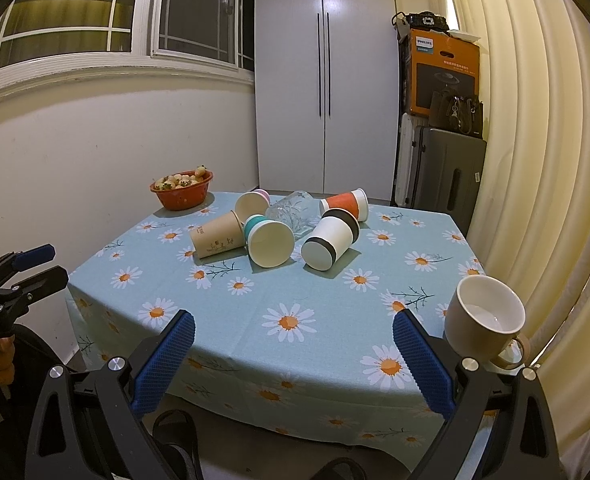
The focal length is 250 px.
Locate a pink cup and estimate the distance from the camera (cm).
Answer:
(253, 205), 50.5 cm

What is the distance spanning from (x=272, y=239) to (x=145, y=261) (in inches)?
10.05

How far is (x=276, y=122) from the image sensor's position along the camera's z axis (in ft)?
5.376

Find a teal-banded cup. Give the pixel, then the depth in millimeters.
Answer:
(267,239), 376 millimeters

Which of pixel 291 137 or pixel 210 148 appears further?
pixel 291 137

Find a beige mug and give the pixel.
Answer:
[484, 322]

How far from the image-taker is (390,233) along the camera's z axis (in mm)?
491

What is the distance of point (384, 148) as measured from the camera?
1.540 m

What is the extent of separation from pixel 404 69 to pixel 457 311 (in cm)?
162.2

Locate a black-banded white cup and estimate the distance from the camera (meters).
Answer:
[331, 241], 0.365 meters

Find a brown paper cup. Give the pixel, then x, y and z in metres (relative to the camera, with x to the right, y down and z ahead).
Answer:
[217,240], at (-0.130, 0.000, 0.401)

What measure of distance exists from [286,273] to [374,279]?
136mm

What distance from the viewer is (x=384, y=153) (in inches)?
61.23

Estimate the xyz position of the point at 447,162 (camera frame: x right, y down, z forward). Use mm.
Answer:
(756, -388, 1012)

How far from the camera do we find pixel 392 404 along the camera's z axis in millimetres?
207

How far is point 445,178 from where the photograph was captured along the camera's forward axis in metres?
1.054

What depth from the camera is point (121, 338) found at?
32.5 centimetres

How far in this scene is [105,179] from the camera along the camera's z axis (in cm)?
64.5

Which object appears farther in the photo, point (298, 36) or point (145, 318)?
point (298, 36)

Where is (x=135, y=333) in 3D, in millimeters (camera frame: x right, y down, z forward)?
(-238, 138, 293)

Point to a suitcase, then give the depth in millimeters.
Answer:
(444, 179), 1057 millimeters

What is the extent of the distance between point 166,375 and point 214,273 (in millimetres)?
316

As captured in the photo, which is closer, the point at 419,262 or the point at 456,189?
the point at 419,262
